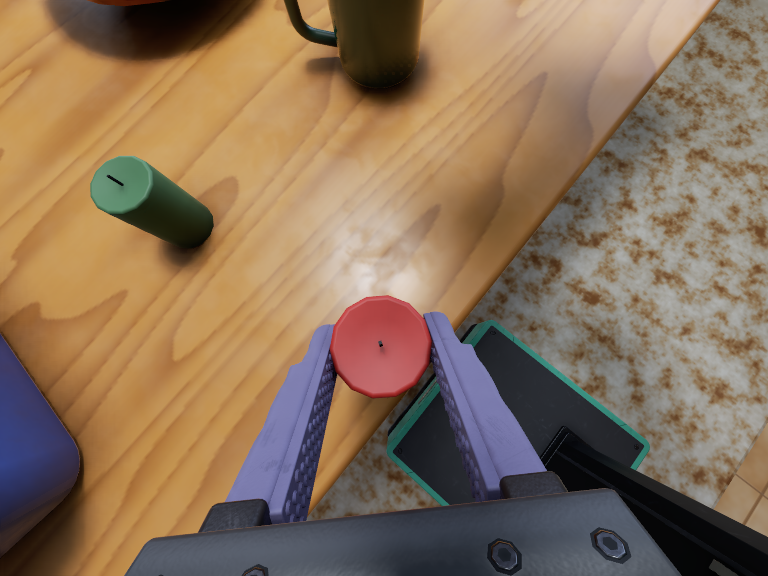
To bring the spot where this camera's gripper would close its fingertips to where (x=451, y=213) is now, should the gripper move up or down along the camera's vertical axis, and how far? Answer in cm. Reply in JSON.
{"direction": "up", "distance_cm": 8.8}

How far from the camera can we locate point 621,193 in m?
1.06

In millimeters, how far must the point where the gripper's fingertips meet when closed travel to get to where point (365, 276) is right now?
113

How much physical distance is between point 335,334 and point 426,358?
0.130ft

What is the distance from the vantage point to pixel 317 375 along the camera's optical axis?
0.391ft

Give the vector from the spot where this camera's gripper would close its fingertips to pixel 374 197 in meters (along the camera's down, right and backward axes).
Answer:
(-0.104, -0.007, -0.121)

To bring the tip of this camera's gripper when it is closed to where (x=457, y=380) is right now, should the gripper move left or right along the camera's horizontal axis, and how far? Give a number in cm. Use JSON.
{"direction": "right", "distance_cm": 2.5}

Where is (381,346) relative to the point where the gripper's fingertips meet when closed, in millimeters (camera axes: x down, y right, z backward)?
(2, 0, 29)

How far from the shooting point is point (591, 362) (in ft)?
3.17

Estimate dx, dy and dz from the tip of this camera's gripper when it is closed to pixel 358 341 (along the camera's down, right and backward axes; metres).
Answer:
(0.000, -0.010, 0.028)

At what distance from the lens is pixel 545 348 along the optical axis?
3.218ft

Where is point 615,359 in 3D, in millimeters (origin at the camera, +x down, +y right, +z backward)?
(214, 693, -967)

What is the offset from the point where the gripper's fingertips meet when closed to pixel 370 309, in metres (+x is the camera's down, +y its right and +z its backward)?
(-0.014, -0.005, 0.026)

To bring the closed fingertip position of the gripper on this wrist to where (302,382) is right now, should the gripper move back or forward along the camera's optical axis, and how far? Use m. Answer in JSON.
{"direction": "back", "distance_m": 0.052}

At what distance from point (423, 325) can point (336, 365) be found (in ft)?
0.13

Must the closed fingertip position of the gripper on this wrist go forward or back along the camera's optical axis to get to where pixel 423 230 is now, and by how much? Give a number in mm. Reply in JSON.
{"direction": "forward", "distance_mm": 113}

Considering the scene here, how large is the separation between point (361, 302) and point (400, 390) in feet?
0.13

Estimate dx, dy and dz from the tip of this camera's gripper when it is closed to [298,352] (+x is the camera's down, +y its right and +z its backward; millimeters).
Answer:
(30, -69, -98)

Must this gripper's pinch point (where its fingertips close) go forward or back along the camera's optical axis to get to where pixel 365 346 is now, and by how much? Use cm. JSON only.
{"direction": "back", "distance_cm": 2.8}

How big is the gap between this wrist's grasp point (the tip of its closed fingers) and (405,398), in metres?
0.86
